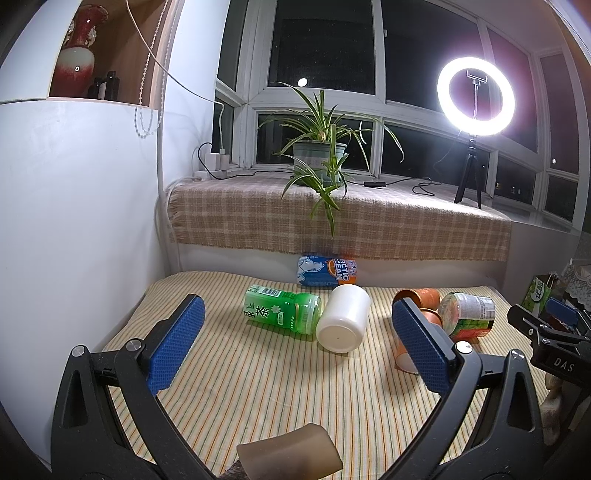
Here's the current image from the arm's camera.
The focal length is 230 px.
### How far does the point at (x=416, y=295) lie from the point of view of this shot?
0.342 m

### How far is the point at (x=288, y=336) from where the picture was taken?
0.340 m

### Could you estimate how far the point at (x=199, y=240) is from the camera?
0.508 m

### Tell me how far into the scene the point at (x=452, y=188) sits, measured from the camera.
1.147 m

